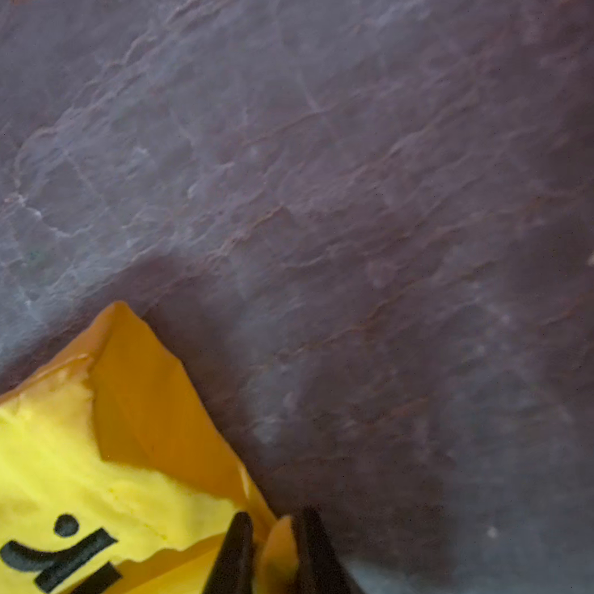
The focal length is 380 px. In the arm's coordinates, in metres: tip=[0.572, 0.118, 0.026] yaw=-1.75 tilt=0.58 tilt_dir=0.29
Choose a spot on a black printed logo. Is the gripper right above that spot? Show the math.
Black printed logo: at (55, 564)
Spot straight below the gripper: (265, 534)
Error right in the picture ≈ -0.057 m
Error up in the picture ≈ -0.011 m
Picture right, in the arm's axes = (cos(yaw), sin(yaw)) = (cos(-1.75), sin(-1.75)) = (-0.178, -0.984)
Picture up, in the arm's axes = (-sin(yaw), cos(yaw)) = (0.984, -0.178)
Move = error right × picture right + error up × picture up = -0.057 × (-0.178, -0.984) + (-0.011) × (0.984, -0.178) = (-0.001, 0.058) m
Goal = tip + move = (0.572, 0.118) + (-0.001, 0.058) = (0.571, 0.176) m
Distance to move = √((-0.001)² + 0.058²) = 0.058 m
Lined up (within 0.02 m)? 0.058 ≥ 0.02, so no
